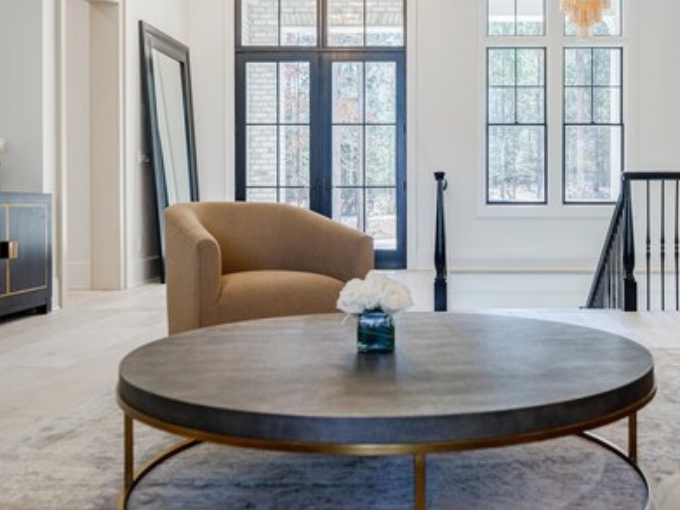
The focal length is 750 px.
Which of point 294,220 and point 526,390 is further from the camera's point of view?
point 294,220

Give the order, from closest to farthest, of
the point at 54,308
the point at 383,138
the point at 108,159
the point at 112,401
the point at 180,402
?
the point at 180,402
the point at 112,401
the point at 54,308
the point at 108,159
the point at 383,138

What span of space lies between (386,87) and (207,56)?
196 centimetres

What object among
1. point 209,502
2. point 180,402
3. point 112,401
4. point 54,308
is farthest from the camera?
point 54,308

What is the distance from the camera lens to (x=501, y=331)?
6.95 feet

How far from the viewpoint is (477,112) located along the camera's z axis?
26.3 ft

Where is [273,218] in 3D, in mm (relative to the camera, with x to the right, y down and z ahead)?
(-314, -176, 3639)

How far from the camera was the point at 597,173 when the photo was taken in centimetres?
816

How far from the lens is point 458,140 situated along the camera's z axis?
8045mm

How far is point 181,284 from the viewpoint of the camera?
10.2ft

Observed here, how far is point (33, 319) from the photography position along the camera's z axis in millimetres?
4968

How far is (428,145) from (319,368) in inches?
258

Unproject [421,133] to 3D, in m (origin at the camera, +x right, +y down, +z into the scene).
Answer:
(0.88, -1.31, 8.03)

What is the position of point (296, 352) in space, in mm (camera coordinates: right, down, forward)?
(-106, 242, 1898)

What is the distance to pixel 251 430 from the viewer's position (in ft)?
4.47

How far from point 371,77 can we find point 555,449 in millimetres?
6432

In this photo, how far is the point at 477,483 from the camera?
1933mm

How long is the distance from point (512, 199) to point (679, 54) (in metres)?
2.37

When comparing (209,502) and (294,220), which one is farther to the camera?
(294,220)

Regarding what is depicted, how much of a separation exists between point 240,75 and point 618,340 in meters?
6.85

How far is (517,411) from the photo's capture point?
1.35m

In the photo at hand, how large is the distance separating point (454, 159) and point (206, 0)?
10.4ft

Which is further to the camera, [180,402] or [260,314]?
[260,314]
